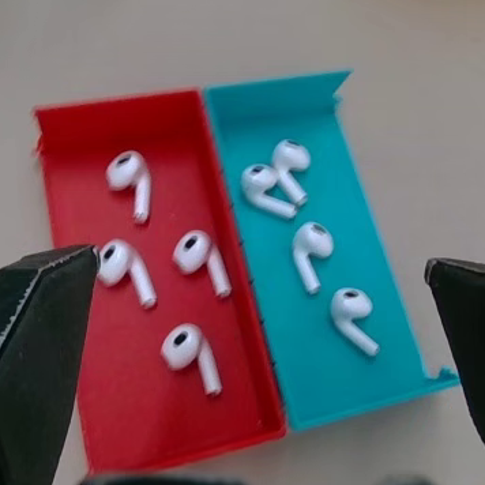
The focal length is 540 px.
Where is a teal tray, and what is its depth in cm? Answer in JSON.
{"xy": [330, 383], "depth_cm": 22.9}
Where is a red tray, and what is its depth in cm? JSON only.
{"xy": [147, 417], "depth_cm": 20.9}
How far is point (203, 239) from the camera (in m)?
0.24
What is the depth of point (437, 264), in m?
0.10
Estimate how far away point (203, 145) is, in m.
0.25
